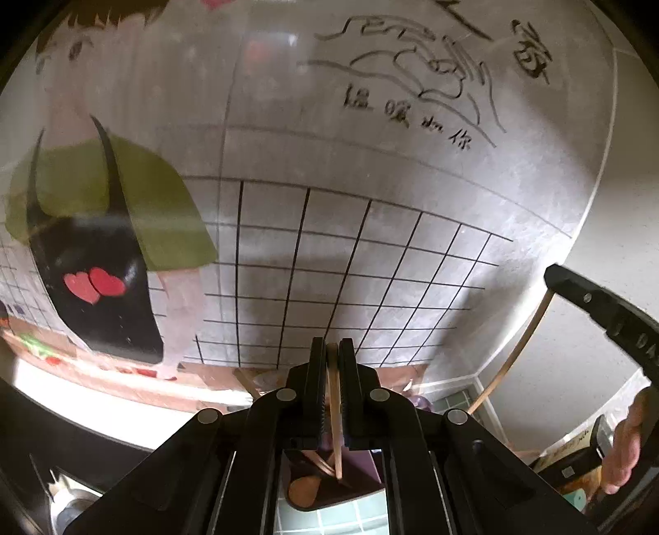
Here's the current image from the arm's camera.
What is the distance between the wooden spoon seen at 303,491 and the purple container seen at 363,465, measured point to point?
6.9 centimeters.
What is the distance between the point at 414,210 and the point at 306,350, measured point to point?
16.4 centimeters.
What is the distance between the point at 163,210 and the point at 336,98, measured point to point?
12.7 centimeters.
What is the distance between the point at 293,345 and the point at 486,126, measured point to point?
25.1 centimeters.
